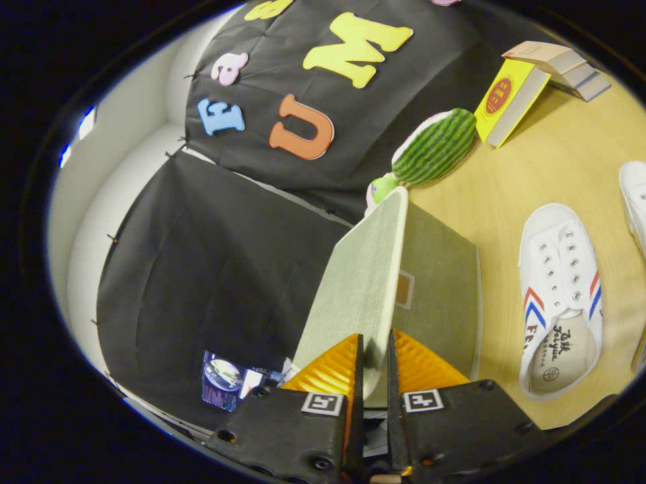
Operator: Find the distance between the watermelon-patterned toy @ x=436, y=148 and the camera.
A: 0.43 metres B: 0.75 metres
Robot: A
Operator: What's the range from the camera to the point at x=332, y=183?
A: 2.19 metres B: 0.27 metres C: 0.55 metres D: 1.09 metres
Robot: D
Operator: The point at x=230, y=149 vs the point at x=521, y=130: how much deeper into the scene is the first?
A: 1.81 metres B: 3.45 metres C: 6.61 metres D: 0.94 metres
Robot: D
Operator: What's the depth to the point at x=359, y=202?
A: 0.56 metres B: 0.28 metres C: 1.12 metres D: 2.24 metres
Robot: C
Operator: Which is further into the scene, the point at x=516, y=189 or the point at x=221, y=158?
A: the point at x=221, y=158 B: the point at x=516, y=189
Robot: A
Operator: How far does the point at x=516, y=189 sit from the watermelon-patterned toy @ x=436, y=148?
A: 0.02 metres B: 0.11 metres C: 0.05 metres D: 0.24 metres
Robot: D
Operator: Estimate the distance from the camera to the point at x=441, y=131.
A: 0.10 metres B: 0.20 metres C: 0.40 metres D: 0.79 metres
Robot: C
